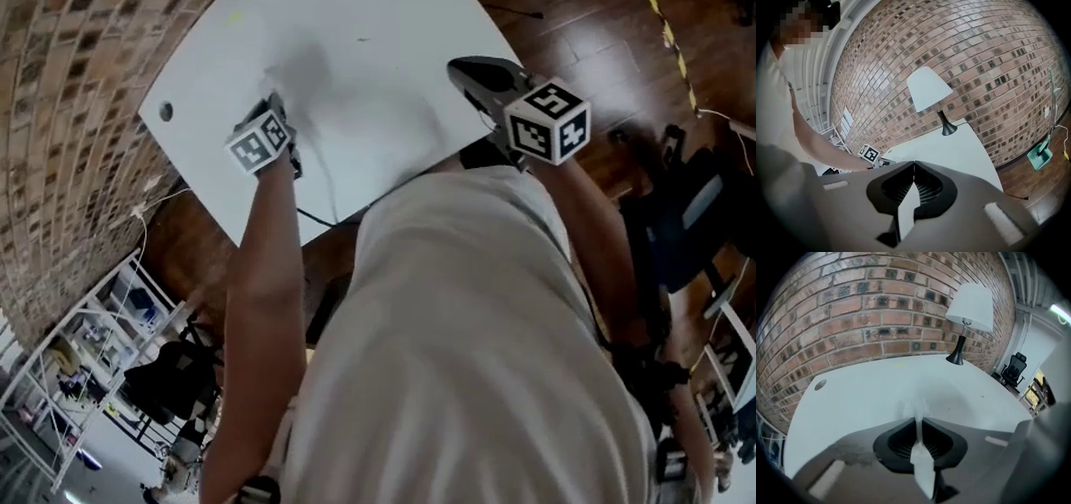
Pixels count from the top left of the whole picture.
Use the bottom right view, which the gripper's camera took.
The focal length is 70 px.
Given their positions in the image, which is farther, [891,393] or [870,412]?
[891,393]

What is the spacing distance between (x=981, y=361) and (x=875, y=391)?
3.802 ft

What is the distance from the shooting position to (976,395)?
18.1 cm

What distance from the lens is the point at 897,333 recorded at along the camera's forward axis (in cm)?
27.3

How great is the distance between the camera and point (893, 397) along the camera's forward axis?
16.1 cm

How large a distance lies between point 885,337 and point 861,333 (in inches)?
3.58

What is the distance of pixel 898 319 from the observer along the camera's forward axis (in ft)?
0.781

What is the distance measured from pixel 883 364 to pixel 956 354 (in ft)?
1.112

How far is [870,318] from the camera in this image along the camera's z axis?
19.5 centimetres

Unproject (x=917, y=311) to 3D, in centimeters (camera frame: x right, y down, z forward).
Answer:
(0.8, -28.4, 24.2)

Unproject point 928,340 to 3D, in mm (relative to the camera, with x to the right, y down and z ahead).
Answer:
(62, -198, 348)

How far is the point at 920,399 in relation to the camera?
0.532ft

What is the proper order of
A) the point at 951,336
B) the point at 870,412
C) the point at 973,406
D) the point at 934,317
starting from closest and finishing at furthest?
the point at 870,412 < the point at 973,406 < the point at 934,317 < the point at 951,336

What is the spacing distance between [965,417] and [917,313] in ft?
1.273

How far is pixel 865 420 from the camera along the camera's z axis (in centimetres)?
11.2

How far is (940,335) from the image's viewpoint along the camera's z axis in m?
0.353

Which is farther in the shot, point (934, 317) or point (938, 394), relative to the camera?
point (934, 317)
